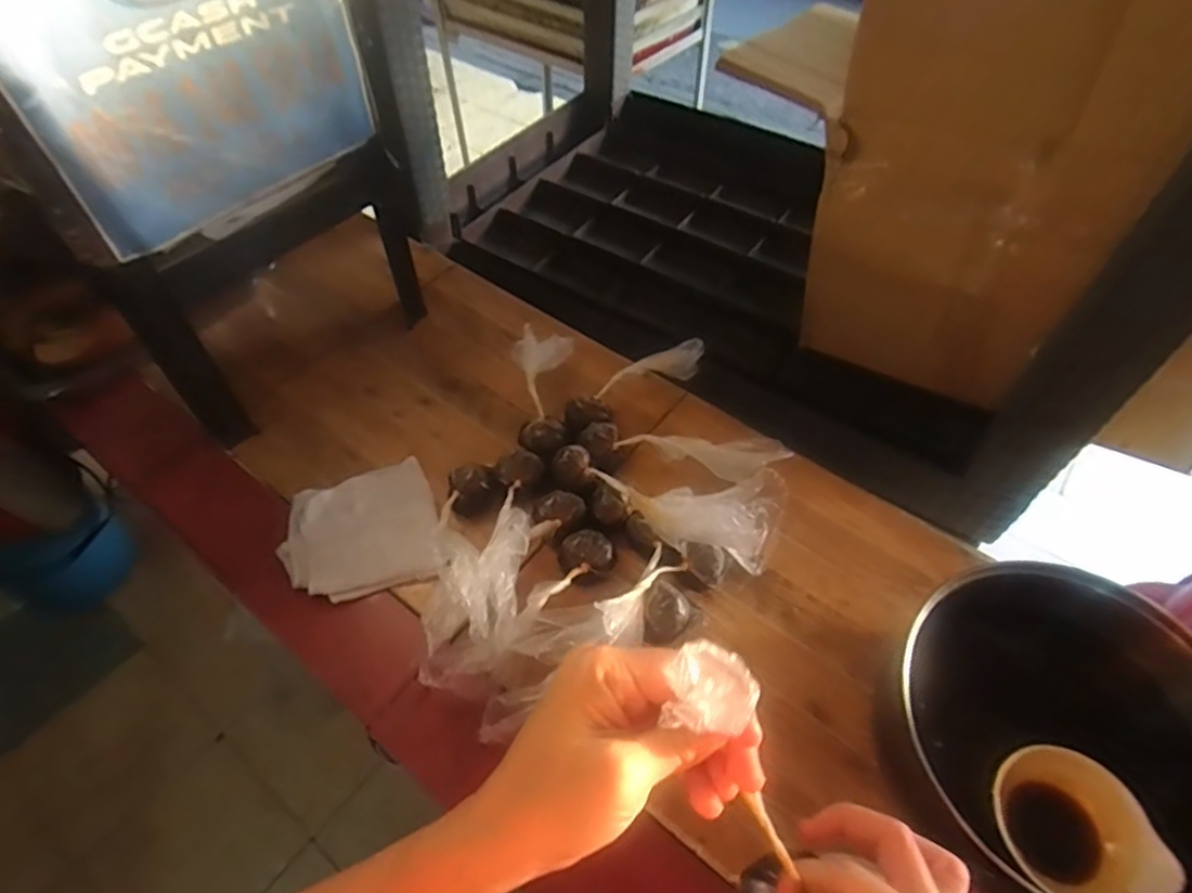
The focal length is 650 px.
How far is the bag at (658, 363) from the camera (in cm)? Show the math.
Edges: (564, 422), (705, 347)
True size ≈ 19.0 cm
Apparent size = √((705 − 564)² + (422 − 347)²) = 160 px
Distance from the camera = focal length × true size ÷ apparent size = 650 × 19.0 ÷ 160 = 77.2 cm
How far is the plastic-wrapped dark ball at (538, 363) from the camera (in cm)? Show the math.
Edges: (550, 334), (538, 454)
True size ≈ 14.0 cm
Apparent size = √((550 − 538)² + (454 − 334)²) = 121 px
Distance from the camera = focal length × true size ÷ apparent size = 650 × 14.0 ÷ 121 = 75.2 cm
